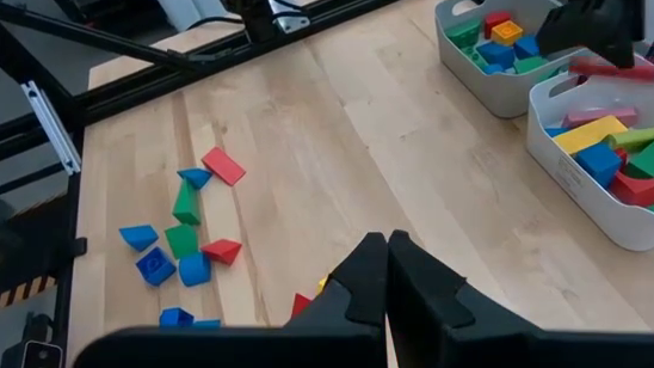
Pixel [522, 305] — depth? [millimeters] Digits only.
370
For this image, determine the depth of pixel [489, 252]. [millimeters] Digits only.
408
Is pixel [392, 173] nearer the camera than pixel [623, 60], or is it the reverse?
pixel [623, 60]
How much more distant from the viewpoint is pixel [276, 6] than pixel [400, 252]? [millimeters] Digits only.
611
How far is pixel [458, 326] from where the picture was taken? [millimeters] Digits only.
58
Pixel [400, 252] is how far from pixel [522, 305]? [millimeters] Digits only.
347
